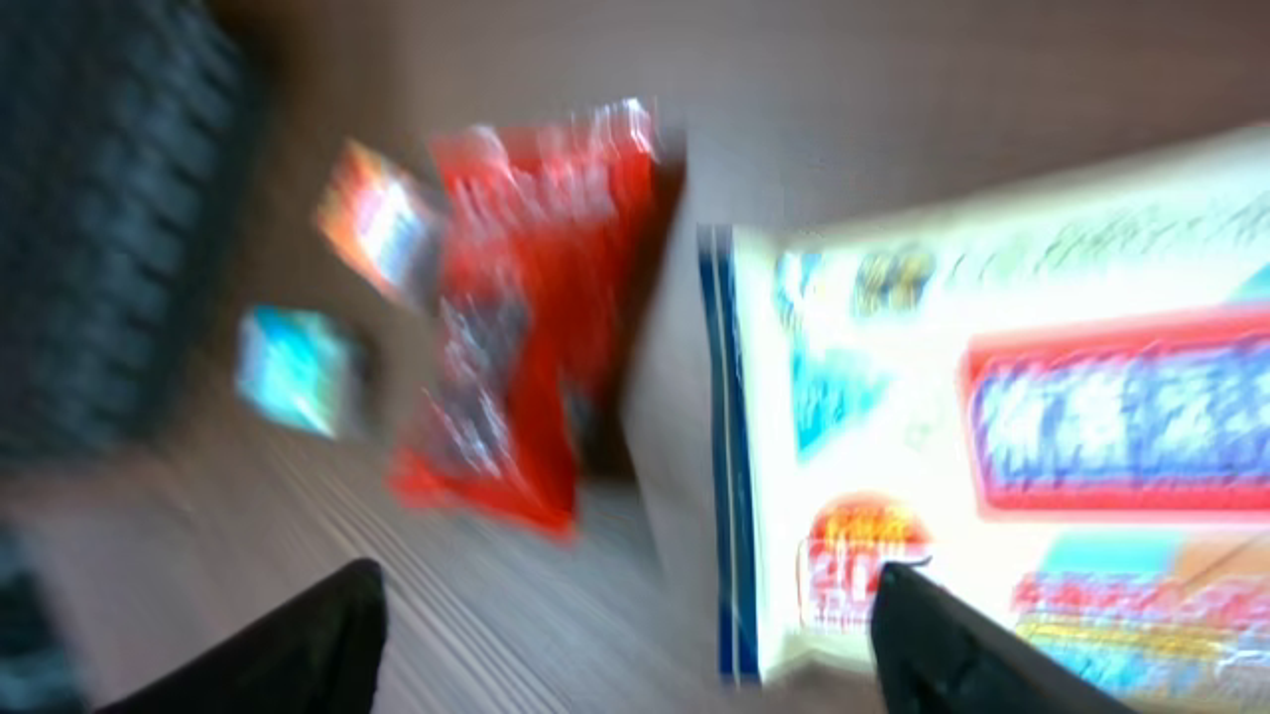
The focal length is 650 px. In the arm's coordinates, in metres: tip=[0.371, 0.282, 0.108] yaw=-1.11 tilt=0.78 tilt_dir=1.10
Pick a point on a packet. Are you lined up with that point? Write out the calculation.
Packet: pixel (548, 185)
Where the gripper would land if lowered straight down: (812, 533)
Gap right in the picture ≈ -0.107 m
Gap up in the picture ≈ 0.133 m
Picture right, in the arm's axes = (cos(yaw), sin(yaw)) = (cos(-1.11), sin(-1.11)) = (0.445, -0.896)
Picture up, in the arm's axes = (-sin(yaw), cos(yaw)) = (0.896, 0.445)
Move = gap right × picture right + gap up × picture up = -0.107 × (0.445, -0.896) + 0.133 × (0.896, 0.445) = (0.072, 0.155) m
New position = tip + move = (0.371, 0.282) + (0.072, 0.155) = (0.443, 0.437) m
Length of the move = √(0.072² + 0.155²) = 0.171 m
Lined up (within 0.02 m)? 0.171 ≥ 0.02, so no
